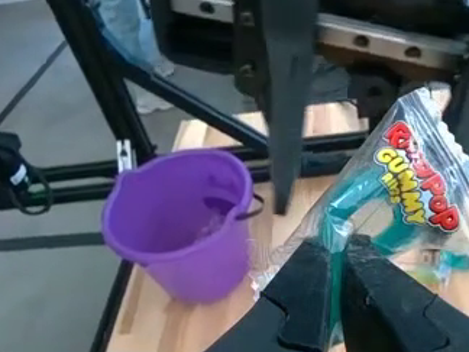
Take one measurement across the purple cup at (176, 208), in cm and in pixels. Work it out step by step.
Real span ≈ 17.4 cm
Opposite edges: (173, 296), (179, 152)
Apparent span = √((179 − 173)² + (296 − 152)²) = 144 px
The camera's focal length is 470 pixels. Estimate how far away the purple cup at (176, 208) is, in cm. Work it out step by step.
Depth = focal length × real span ÷ apparent span = 470 × 17.4 ÷ 144 = 56.8 cm
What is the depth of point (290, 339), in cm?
6.3
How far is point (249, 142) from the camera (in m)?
0.67
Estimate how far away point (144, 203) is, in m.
0.56
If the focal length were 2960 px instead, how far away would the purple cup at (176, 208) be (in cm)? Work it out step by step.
Depth = focal length × real span ÷ apparent span = 2960 × 17.4 ÷ 144 = 357.7 cm
